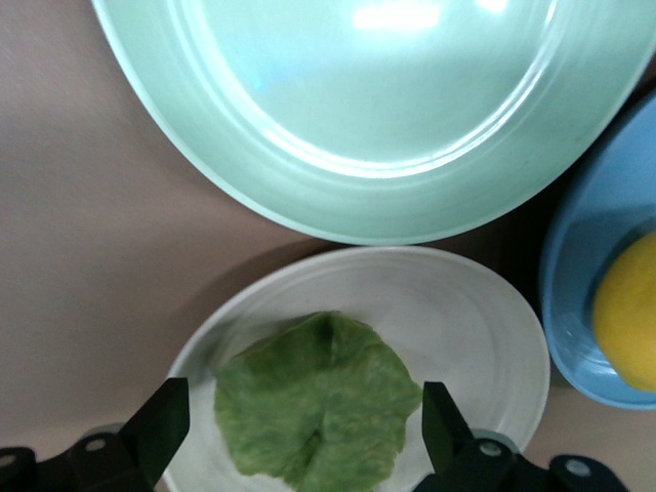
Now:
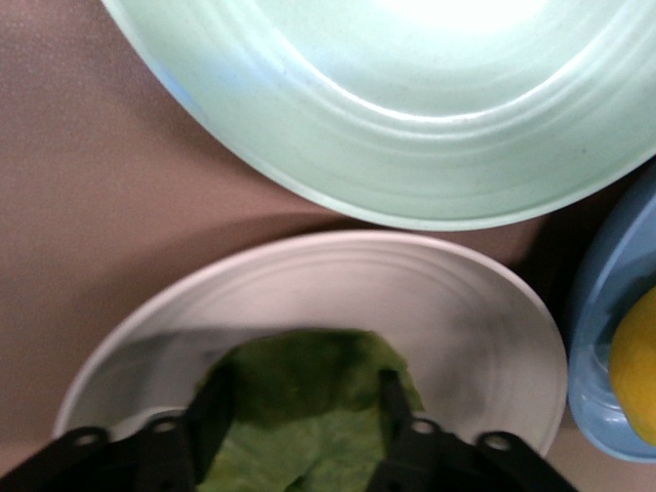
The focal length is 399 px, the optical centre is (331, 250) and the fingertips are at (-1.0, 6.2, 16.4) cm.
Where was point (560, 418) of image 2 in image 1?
[548, 379]
